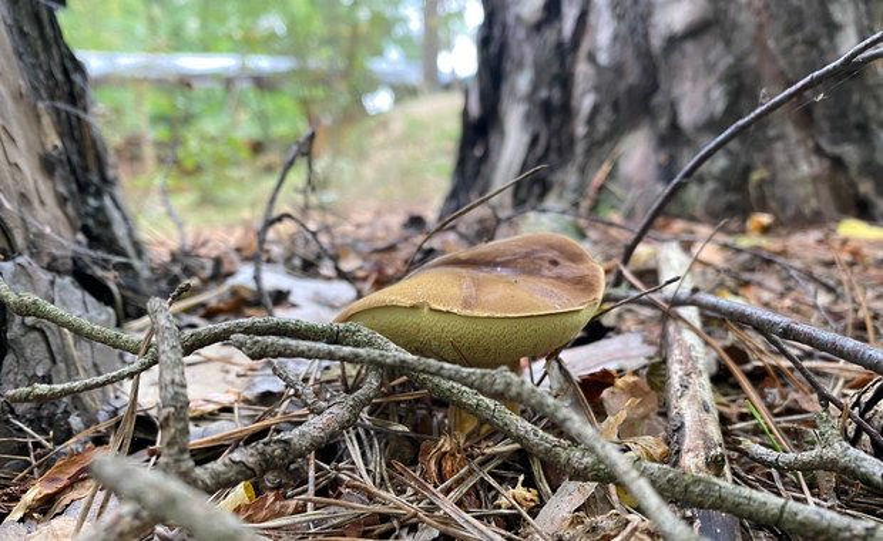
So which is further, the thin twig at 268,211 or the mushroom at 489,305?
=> thin twig
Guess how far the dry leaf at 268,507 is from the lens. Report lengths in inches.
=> 8.6
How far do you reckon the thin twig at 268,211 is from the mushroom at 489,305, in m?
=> 0.157
